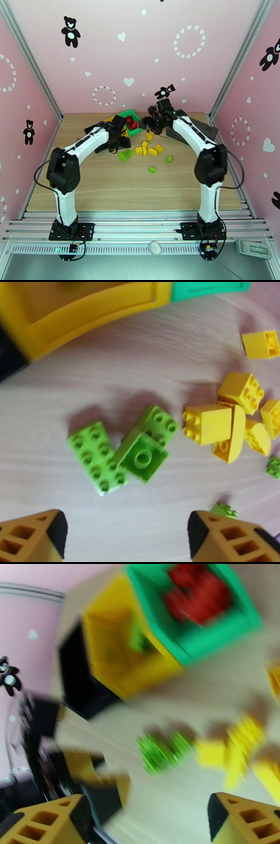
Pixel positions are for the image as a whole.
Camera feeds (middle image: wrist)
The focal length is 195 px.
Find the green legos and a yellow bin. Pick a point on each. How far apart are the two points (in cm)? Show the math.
Green legos: pixel (98, 459), depth ~ 16.3 cm
Yellow bin: pixel (77, 310), depth ~ 10.9 cm
Difference across the image ~ 10.6 cm
Depth difference = 16.3 - 10.9 = 5.4 cm
Straight-line distance = sqrt(difference across the image**2 + depth difference**2) = sqrt(10.6**2 + 5.4**2) = 11.9 cm
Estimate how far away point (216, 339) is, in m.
0.181
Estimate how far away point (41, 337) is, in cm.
11.0
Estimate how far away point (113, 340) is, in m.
0.161
